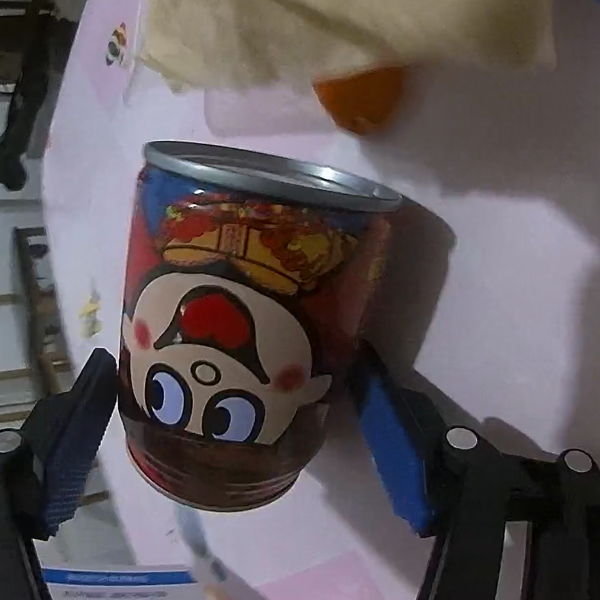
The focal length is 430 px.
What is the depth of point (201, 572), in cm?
17.6
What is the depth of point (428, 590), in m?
0.040
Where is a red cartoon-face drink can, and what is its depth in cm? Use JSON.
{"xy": [254, 265], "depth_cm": 7.3}
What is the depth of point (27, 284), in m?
1.189
